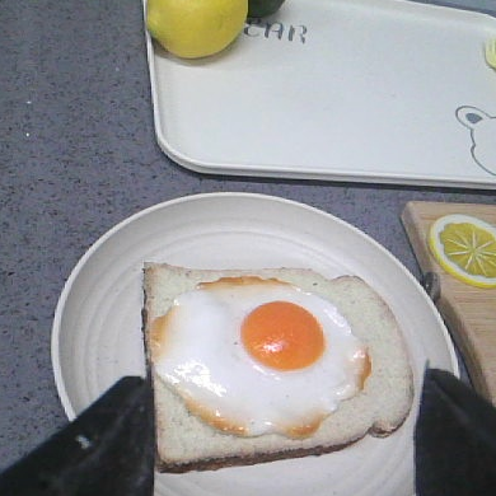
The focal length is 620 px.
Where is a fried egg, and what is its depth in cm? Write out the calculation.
Pixel: (261, 358)
Opposite edges: (197, 287), (321, 421)
Apparent size = √((321 - 197)² + (421 - 287)²) = 183 px
Real size ≈ 8.9 cm
Depth = focal length · real size / apparent size = 620 · 8.9 / 183 = 30.2 cm
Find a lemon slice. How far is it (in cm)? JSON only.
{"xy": [467, 244], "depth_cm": 39.6}
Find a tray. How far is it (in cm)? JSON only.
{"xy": [351, 85], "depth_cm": 52.0}
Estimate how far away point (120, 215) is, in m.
0.368
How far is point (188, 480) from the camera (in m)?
0.272
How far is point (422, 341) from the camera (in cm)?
33.9
